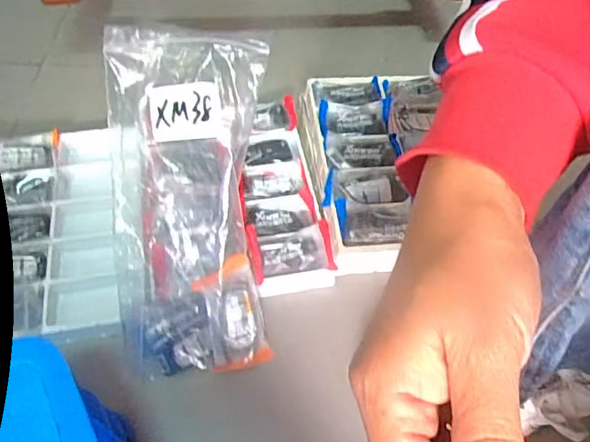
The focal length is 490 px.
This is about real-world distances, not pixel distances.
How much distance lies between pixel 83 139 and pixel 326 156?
0.887ft

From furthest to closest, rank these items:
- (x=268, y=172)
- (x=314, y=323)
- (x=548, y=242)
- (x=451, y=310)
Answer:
(x=268, y=172), (x=314, y=323), (x=548, y=242), (x=451, y=310)

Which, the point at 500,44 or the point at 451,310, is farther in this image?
the point at 500,44

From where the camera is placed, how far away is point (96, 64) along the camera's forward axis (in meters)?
0.622

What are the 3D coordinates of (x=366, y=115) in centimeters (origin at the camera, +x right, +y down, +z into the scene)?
(7.9, -11.7, 54.8)

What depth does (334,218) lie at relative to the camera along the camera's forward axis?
47.6 centimetres

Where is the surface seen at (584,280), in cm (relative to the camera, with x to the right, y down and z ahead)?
(11.9, 2.5, 20.3)

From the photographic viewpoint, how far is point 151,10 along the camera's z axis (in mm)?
698

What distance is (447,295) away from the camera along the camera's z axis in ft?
0.497

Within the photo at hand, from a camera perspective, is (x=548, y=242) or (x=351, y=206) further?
(x=351, y=206)

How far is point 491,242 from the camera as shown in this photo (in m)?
0.159

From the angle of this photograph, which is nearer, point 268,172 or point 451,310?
point 451,310

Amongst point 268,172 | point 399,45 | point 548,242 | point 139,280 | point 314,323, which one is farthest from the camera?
point 399,45

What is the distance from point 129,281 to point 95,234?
92 mm

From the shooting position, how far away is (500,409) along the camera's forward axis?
14.0 centimetres

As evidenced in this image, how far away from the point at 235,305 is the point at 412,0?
578 mm

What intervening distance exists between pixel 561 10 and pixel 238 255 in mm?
297

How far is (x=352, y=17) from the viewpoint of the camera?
0.729 meters

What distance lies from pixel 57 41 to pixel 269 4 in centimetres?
30.0

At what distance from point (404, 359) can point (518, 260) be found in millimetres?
48

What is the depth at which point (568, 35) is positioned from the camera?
0.590ft

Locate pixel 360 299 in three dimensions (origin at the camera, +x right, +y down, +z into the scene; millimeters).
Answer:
(65, 77, 486)

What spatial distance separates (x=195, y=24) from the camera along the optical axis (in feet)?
2.321
